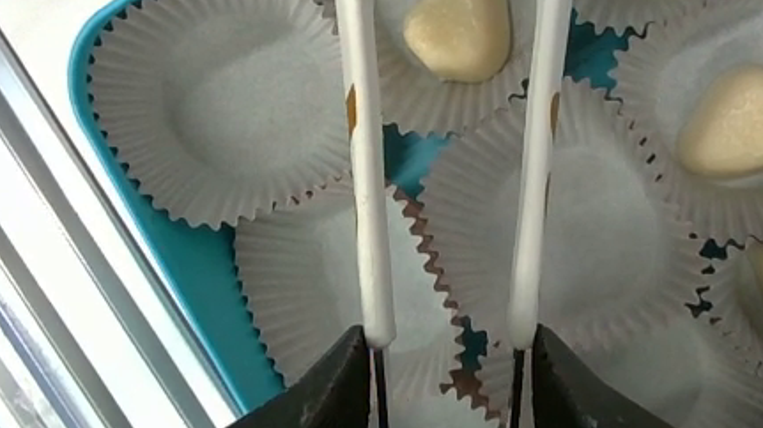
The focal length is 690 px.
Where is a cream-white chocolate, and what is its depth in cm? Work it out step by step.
Position in the image: (455, 29)
Edges: (404, 22), (510, 22)
Span in the image = 510 - 404 = 106 px
True span ~ 2.9 cm
Depth = focal length * true span / span in the image = 690 * 2.9 / 106 = 18.9 cm
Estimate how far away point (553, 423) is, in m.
0.11
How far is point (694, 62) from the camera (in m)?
0.19
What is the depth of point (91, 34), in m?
0.17
